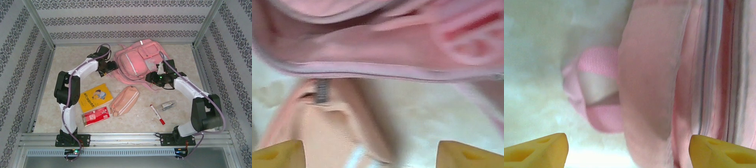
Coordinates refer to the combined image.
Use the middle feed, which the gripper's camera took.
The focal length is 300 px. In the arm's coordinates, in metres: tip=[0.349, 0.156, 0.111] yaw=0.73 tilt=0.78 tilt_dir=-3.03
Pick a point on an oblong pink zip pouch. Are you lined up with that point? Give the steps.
Oblong pink zip pouch: at (343, 154)
Spot straight below the gripper: (478, 99)
Error right in the picture ≈ -0.089 m
Error up in the picture ≈ -0.048 m
Picture right, in the arm's axes = (cos(yaw), sin(yaw)) = (cos(0.73), sin(0.73)) = (0.745, 0.667)
Picture up, in the arm's axes = (-sin(yaw), cos(yaw)) = (-0.667, 0.745)
Move = error right · picture right + error up · picture up = -0.089 · (0.745, 0.667) + (-0.048) · (-0.667, 0.745) = (-0.034, -0.095) m
Goal = tip + move = (0.349, 0.156) + (-0.034, -0.095) = (0.315, 0.061) m
Length of the move = √((-0.034)² + (-0.095)²) = 0.101 m
Lined up (within 0.02 m)? 0.101 ≥ 0.02, so no
